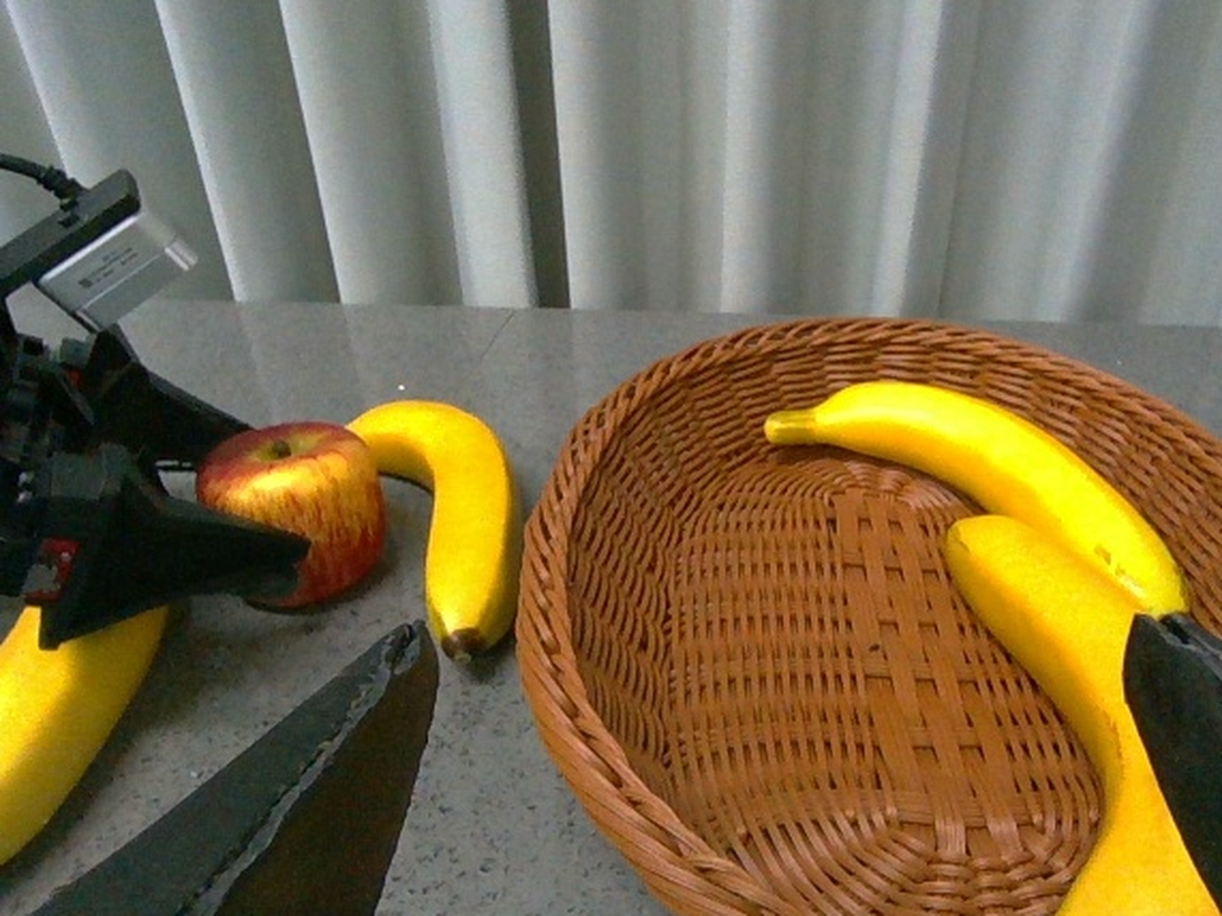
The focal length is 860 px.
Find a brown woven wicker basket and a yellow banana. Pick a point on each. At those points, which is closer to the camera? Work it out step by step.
Brown woven wicker basket: at (773, 700), depth ≈ 28.8 cm
Yellow banana: at (1015, 469), depth ≈ 35.0 cm
Depths: 28.8 < 35.0
Closer to the camera: brown woven wicker basket
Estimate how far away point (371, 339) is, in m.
0.583
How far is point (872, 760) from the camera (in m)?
0.269
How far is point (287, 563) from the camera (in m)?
0.308
